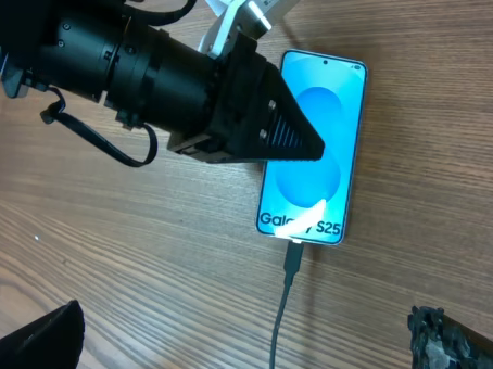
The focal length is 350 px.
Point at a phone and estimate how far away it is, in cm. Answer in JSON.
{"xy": [306, 188], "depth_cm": 28.6}
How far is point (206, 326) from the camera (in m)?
0.333
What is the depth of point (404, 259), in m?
0.259
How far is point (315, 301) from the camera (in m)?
0.287
